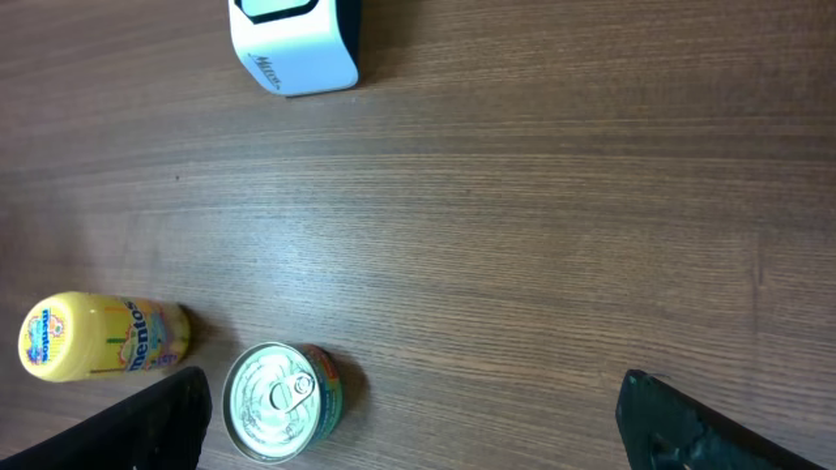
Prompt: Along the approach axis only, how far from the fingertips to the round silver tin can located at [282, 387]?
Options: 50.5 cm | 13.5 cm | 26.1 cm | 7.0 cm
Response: 13.5 cm

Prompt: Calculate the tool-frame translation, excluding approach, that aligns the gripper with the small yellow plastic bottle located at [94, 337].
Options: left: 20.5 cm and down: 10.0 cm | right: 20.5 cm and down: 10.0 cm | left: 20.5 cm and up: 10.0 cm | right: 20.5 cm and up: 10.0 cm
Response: left: 20.5 cm and down: 10.0 cm

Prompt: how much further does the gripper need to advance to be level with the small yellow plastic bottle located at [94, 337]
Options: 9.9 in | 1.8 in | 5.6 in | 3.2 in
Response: 5.6 in

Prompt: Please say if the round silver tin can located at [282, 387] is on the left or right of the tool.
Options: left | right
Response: left

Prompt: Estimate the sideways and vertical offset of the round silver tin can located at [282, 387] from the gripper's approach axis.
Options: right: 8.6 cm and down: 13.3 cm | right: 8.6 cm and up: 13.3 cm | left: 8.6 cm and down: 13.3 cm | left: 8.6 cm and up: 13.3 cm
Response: left: 8.6 cm and down: 13.3 cm

